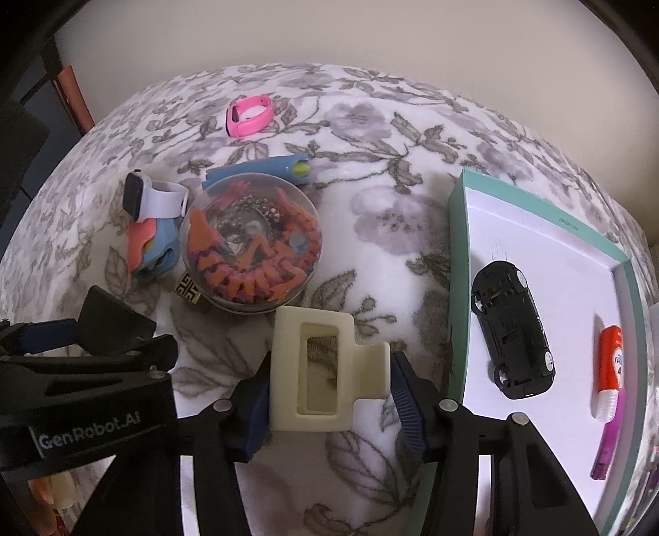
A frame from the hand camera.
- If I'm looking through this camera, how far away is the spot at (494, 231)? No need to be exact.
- Somewhere near 15 centimeters.
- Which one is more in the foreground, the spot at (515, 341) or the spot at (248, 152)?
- Closer: the spot at (515, 341)
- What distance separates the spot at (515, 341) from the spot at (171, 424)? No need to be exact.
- Roughly 15 centimeters in a straight line.
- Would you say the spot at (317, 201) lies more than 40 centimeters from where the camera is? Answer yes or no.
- no
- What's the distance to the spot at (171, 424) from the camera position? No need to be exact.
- About 6 centimeters from the camera.
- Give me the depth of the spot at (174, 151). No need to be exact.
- It's 20 centimeters away.
